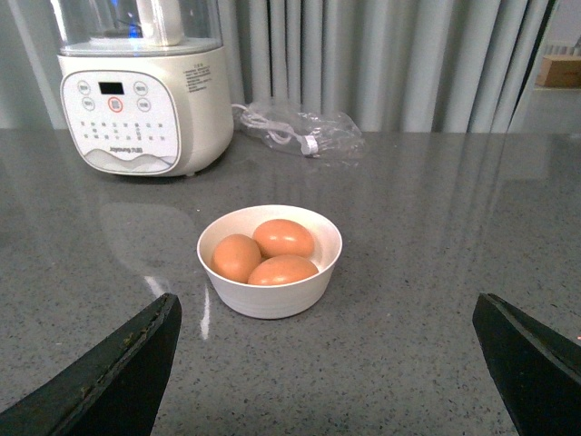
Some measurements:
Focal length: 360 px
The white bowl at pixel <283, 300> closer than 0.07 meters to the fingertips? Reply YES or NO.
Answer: NO
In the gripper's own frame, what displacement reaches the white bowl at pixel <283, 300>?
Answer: left: 0.014 meters, down: 0.113 meters and forward: 0.126 meters
